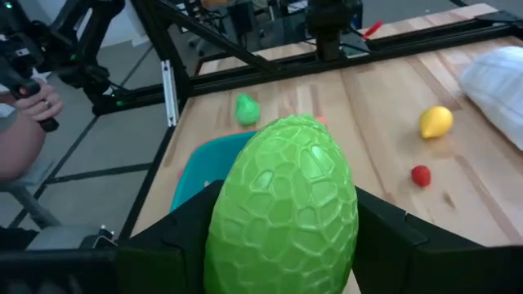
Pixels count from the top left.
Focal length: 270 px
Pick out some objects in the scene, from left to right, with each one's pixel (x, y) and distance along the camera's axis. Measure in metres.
1. teal plastic bin: [213, 160], 0.377 m
2. red toy strawberry: [421, 174], 0.345 m
3. yellow toy lemon: [435, 122], 0.383 m
4. white cloth bag: [493, 82], 0.382 m

